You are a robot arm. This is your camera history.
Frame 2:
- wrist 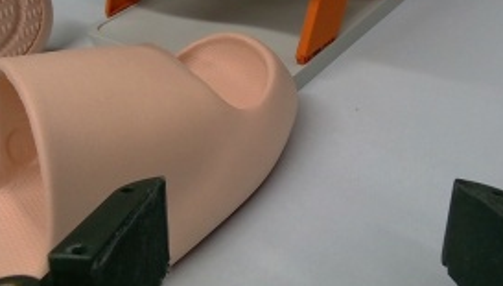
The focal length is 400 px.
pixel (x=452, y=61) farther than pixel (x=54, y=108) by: 3.9 inches
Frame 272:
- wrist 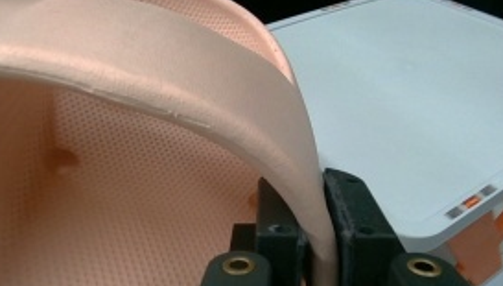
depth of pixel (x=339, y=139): 9.5 inches
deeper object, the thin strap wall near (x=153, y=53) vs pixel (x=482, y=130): Pixel (x=482, y=130)
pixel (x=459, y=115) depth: 10.0 inches
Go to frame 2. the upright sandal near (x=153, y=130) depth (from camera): 6.2 inches
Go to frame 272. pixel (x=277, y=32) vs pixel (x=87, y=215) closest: Pixel (x=87, y=215)
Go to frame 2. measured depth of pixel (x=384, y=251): 6.1 inches
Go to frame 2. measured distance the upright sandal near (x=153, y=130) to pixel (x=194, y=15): 9.2 inches
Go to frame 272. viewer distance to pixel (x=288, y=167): 3.0 inches
